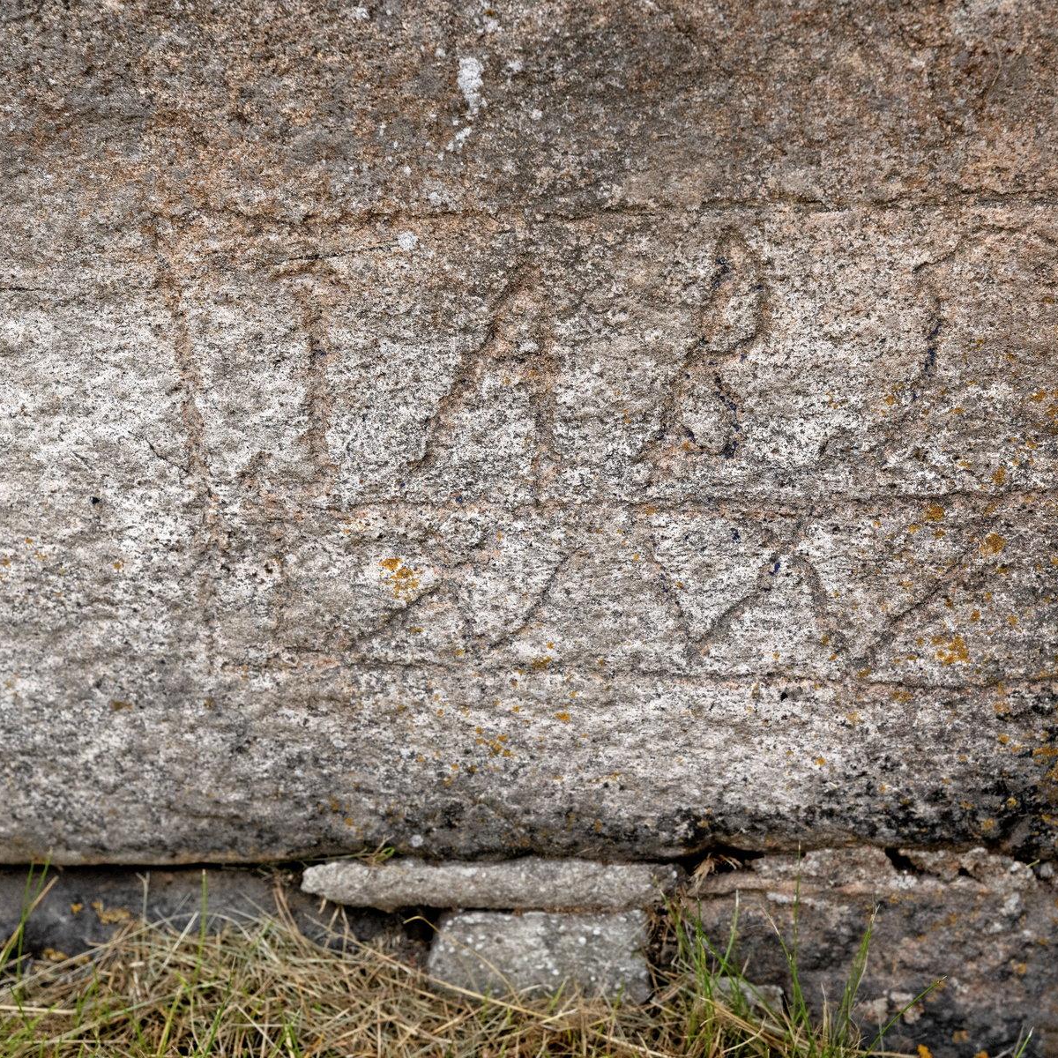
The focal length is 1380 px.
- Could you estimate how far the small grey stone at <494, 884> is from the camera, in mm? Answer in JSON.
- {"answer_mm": 989}
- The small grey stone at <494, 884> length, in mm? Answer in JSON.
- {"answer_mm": 265}
